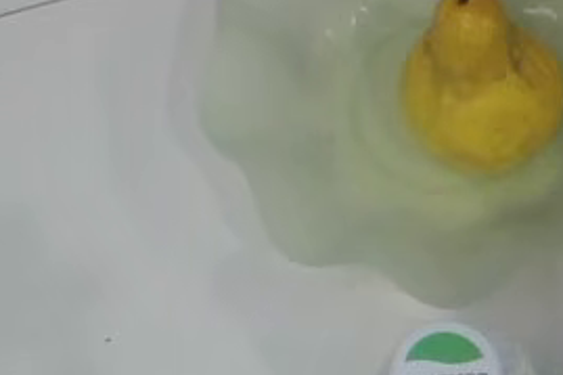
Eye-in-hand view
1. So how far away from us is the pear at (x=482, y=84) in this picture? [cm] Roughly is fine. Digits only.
43
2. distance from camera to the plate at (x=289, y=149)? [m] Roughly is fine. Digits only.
0.48
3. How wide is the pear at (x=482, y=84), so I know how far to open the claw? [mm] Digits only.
74
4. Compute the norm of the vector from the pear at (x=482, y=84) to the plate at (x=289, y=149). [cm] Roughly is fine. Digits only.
10
